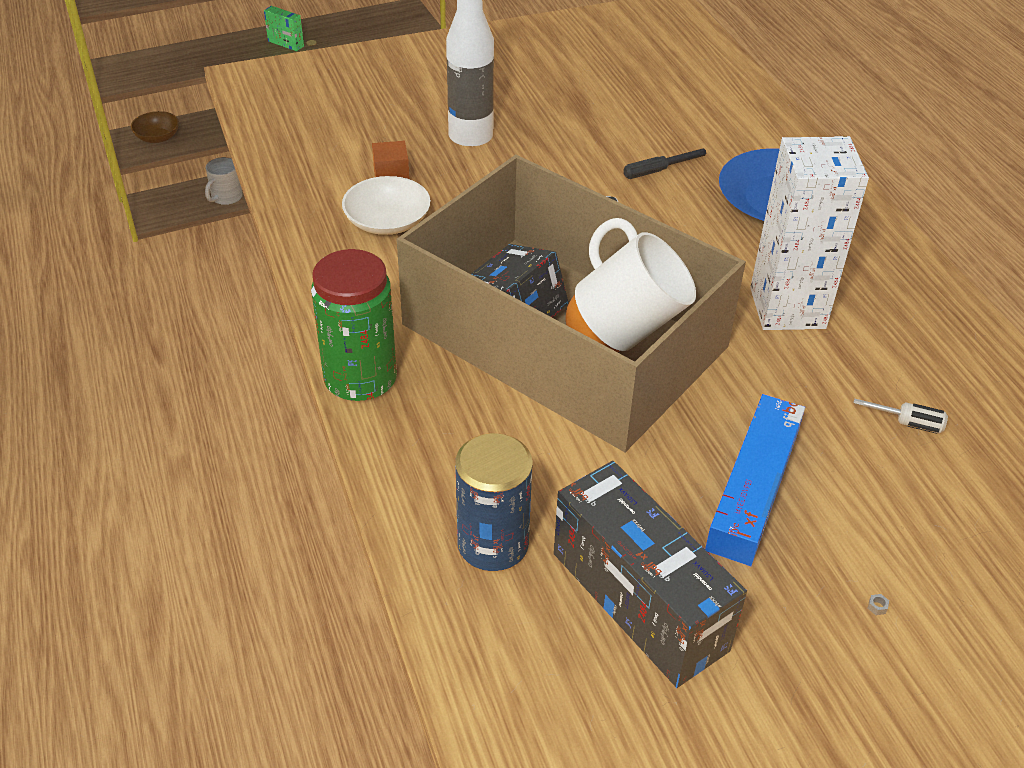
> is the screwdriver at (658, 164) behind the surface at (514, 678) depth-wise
yes
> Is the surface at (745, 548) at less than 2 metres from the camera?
yes
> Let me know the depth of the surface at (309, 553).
2.11 metres
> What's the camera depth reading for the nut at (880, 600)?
1.04 metres
